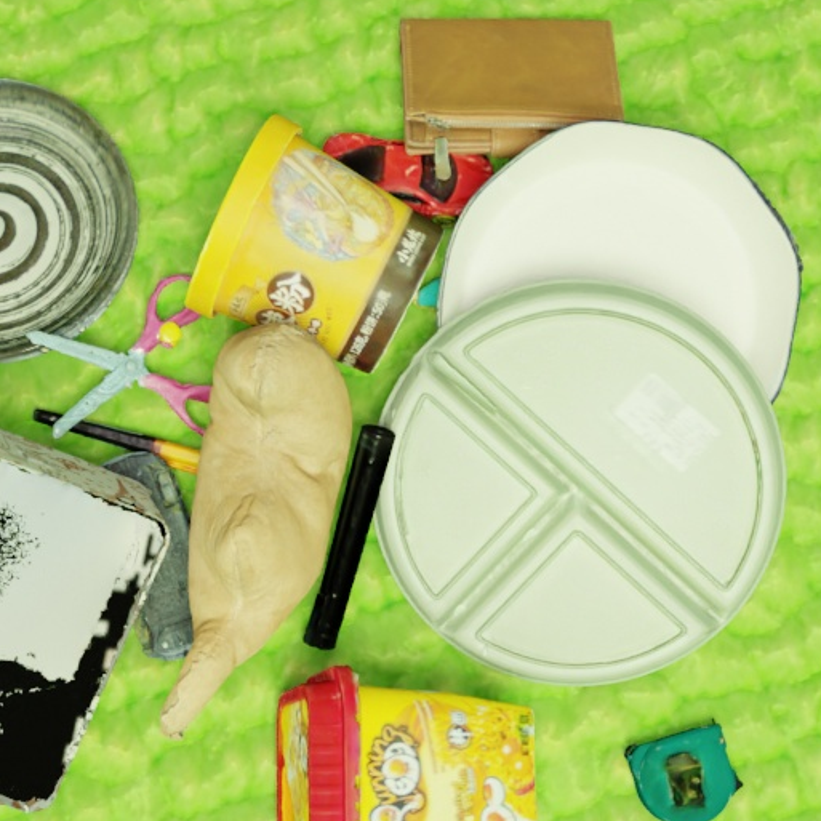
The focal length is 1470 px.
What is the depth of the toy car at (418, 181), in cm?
87.9
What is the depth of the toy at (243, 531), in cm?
78.0
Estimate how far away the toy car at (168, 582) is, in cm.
83.4
